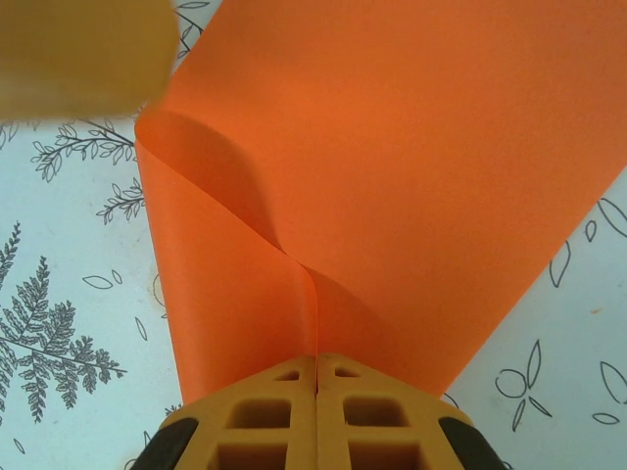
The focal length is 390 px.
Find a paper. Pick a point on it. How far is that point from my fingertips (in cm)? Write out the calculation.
Where the fingertips would meet: at (316, 375), depth: about 9.4 cm
Paper: at (412, 151), depth: about 8.7 cm
Ahead = object depth - fingertip depth = 8.7 - 9.4 = -0.7 cm
Right of the fingertips: about 2.2 cm
Down from the fingertips: about -5.3 cm
Straight-line distance = sqrt(ahead^2 + right^2 + down^2) = sqrt((-0.7)^2 + 2.2^2 + (-5.3)^2) = 5.8 cm
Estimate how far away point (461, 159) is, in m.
0.085
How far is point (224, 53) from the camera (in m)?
0.096
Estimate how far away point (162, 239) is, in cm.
9.7
